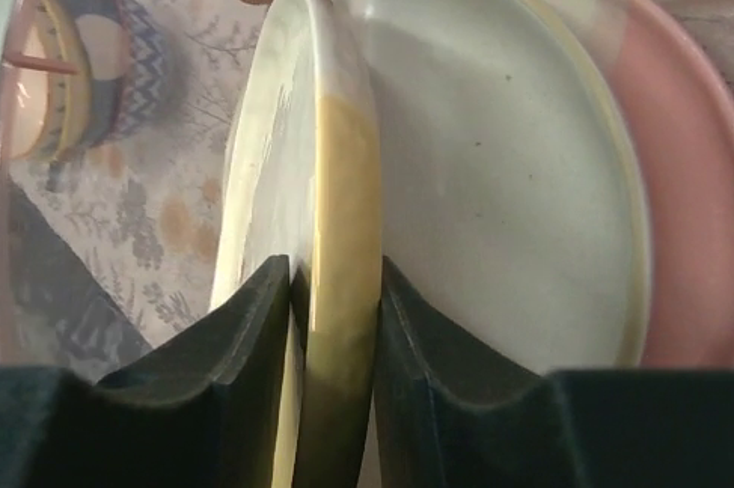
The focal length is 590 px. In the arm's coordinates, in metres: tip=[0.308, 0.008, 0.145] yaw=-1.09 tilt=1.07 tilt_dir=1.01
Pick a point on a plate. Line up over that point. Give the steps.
Plate: pixel (689, 133)
Going straight down, the gripper lands at: (451, 251)
Offset right in the picture ~ 0.064 m
Offset up in the picture ~ 0.036 m
Picture right, in the arm's axes = (cos(yaw), sin(yaw)) = (cos(-1.09), sin(-1.09)) = (0.462, -0.887)
Picture up, in the arm's axes = (-sin(yaw), cos(yaw)) = (0.887, 0.462)
Move = offset right * picture right + offset up * picture up = 0.064 * (0.462, -0.887) + 0.036 * (0.887, 0.462) = (0.061, -0.040) m
Goal = tip + move = (0.308, 0.008) + (0.061, -0.040) = (0.369, -0.032) m
Length of the move = sqrt(0.061**2 + (-0.040)**2) = 0.073 m
Lined up before moving (within 0.02 m)? 0.073 >= 0.02, so no
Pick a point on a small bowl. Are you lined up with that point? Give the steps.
Small bowl: pixel (124, 44)
Going straight down, the gripper lands at: (451, 251)
Offset right in the picture ~ -0.247 m
Offset up in the picture ~ 0.110 m
Picture right, in the arm's axes = (cos(yaw), sin(yaw)) = (cos(-1.09), sin(-1.09)) = (0.462, -0.887)
Picture up, in the arm's axes = (-sin(yaw), cos(yaw)) = (0.887, 0.462)
Move = offset right * picture right + offset up * picture up = -0.247 * (0.462, -0.887) + 0.110 * (0.887, 0.462) = (-0.017, 0.270) m
Goal = tip + move = (0.308, 0.008) + (-0.017, 0.270) = (0.291, 0.278) m
Length of the move = sqrt((-0.017)**2 + 0.270**2) = 0.271 m
Lined up (within 0.02 m)? 0.271 >= 0.02, so no
